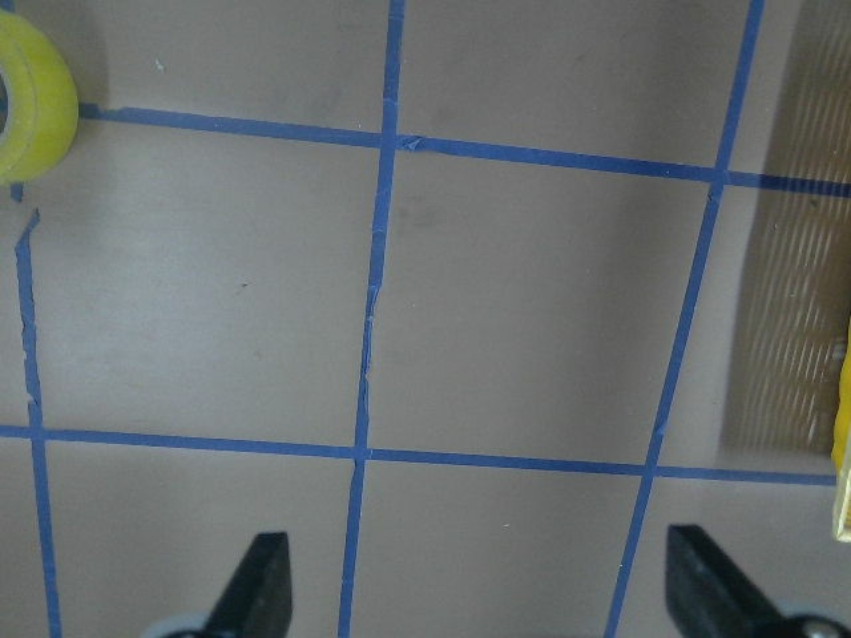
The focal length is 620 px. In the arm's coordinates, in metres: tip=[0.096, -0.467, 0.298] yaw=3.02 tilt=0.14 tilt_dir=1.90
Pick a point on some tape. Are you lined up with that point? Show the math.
Tape: pixel (40, 129)
Going straight down, the gripper lands at: (419, 302)
Error right in the image ≈ -0.227 m
Error up in the image ≈ 0.125 m
Image right, in the arm's axes = (cos(yaw), sin(yaw)) = (cos(3.02), sin(3.02)) = (-0.993, 0.121)
Image up, in the arm's axes = (-sin(yaw), cos(yaw)) = (-0.121, -0.993)
Move = error right * image right + error up * image up = -0.227 * (-0.993, 0.121) + 0.125 * (-0.121, -0.993) = (0.210, -0.152) m
Target = tip + move = (0.096, -0.467) + (0.210, -0.152) = (0.306, -0.619) m
Distance to move = sqrt(0.210^2 + (-0.152)^2) = 0.259 m
Lined up (within 0.02 m)? 0.259 >= 0.02, so no
